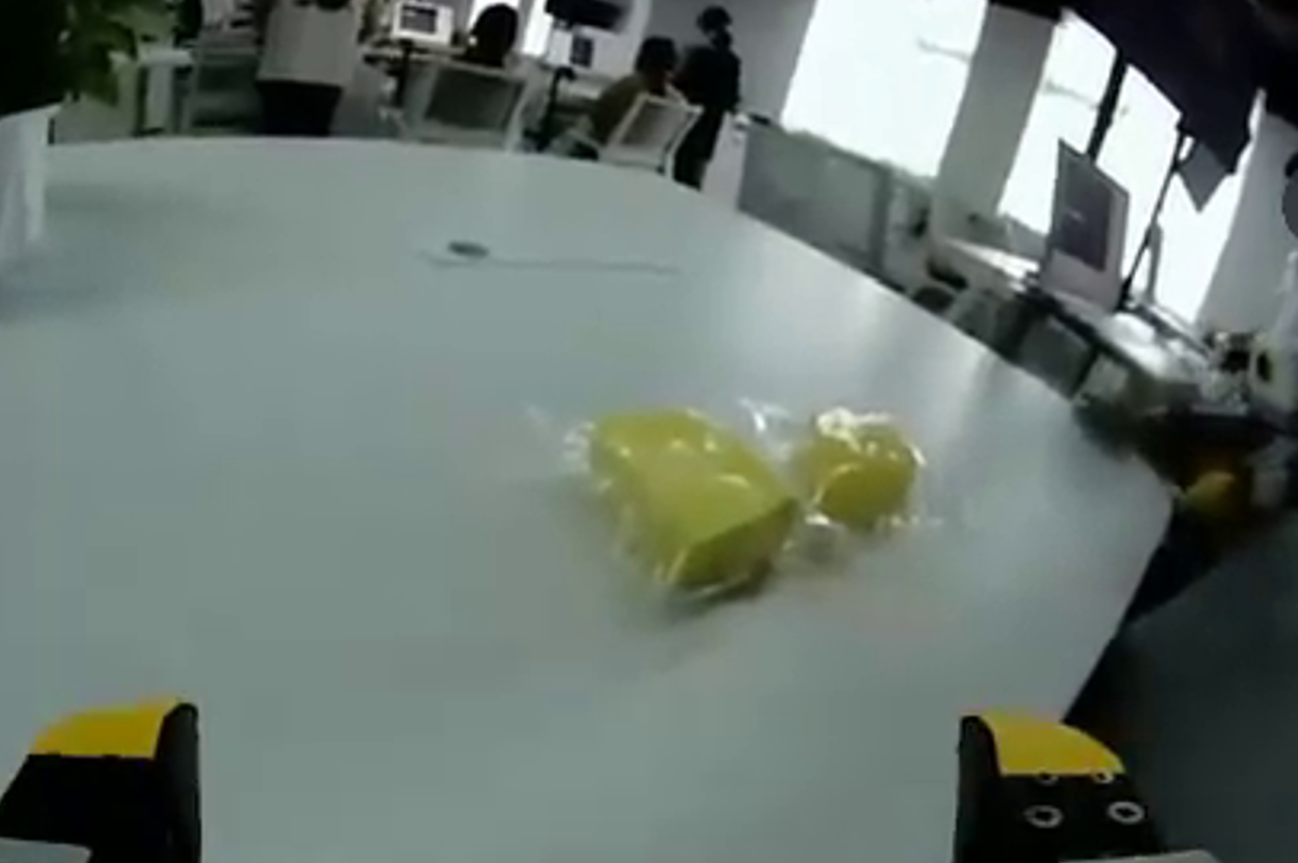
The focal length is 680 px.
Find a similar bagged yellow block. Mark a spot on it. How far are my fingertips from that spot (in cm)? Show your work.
Where the fingertips would meet: pixel (567, 662), depth ≈ 12.4 cm
Similar bagged yellow block: pixel (708, 509), depth ≈ 28.3 cm
Ahead = object depth − fingertip depth = 28.3 − 12.4 = 15.9 cm
Right of the fingertips ≈ 5.7 cm
Down from the fingertips ≈ -0.5 cm
Total distance = √(ahead² + right² + down²) = √(15.9² + 5.7² + (-0.5)²) = 16.9 cm
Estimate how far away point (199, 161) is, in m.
0.75
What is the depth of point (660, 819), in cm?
19.2
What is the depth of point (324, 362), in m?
0.40
